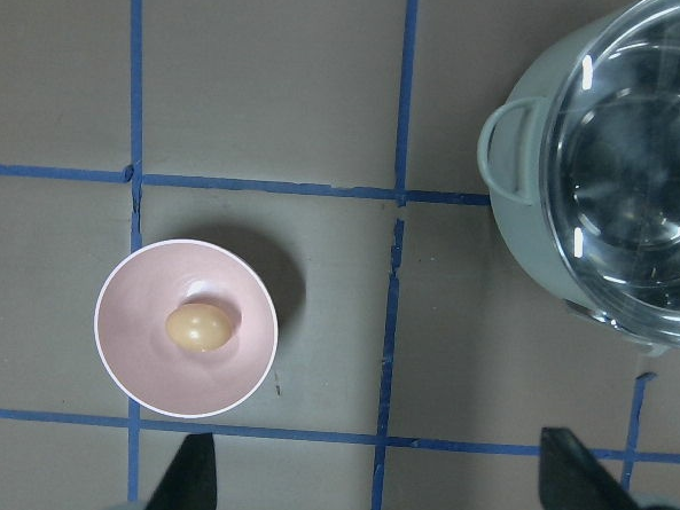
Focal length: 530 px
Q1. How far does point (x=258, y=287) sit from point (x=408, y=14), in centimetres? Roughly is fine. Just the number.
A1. 27

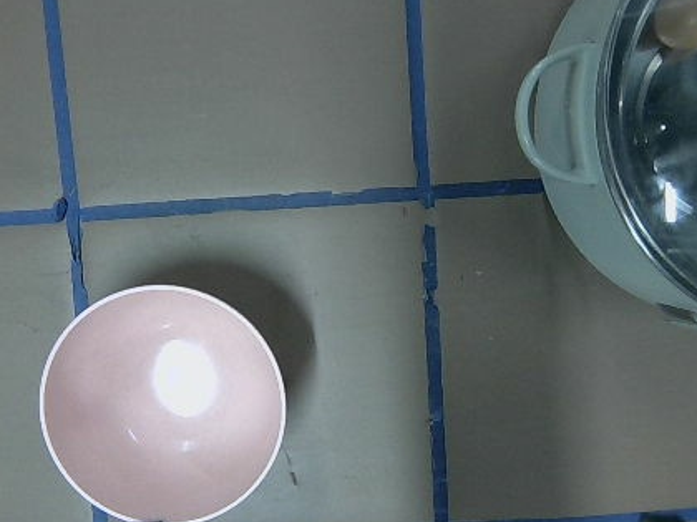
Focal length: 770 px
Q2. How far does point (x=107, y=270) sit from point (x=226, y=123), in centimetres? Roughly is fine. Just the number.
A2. 13

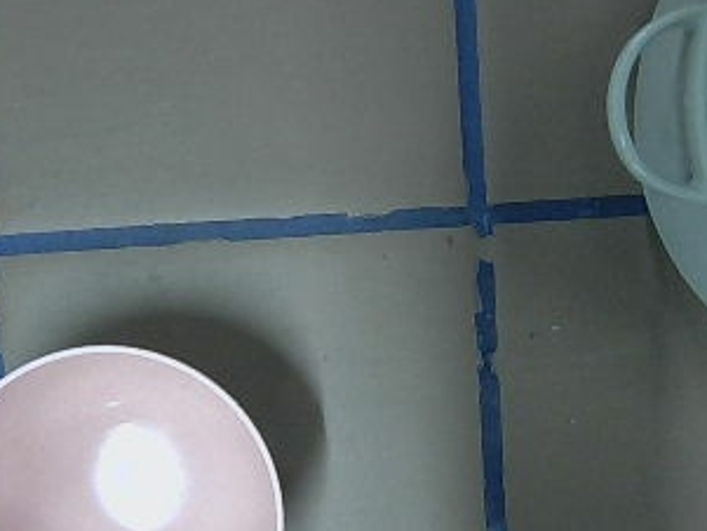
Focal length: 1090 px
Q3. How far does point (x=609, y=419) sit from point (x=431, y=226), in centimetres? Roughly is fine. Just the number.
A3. 13

